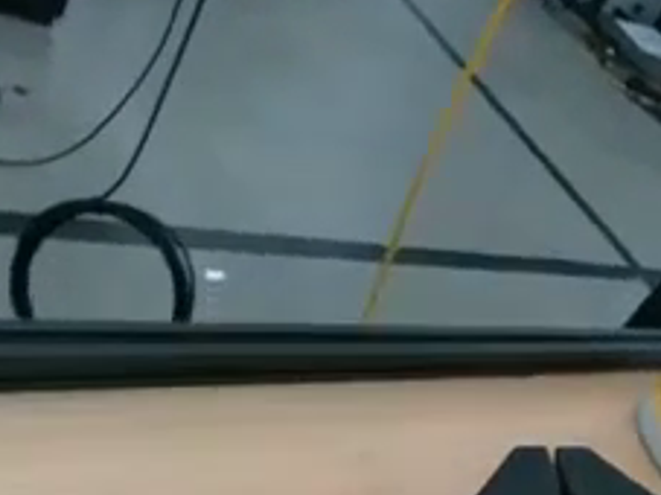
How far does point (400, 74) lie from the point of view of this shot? about 326.6 centimetres
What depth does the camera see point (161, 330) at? about 40.0 centimetres
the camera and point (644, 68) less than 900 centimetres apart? yes
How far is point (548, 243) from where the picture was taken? about 274.8 centimetres
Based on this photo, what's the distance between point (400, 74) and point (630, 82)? about 168.9 centimetres
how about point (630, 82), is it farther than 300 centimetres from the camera yes
